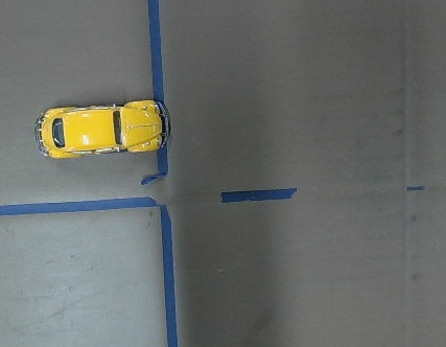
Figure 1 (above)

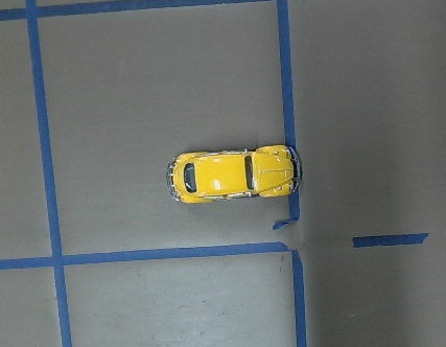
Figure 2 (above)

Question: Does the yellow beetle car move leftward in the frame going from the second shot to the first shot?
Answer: yes

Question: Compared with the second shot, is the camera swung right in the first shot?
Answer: yes

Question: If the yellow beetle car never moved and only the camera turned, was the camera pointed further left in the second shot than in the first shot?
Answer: yes

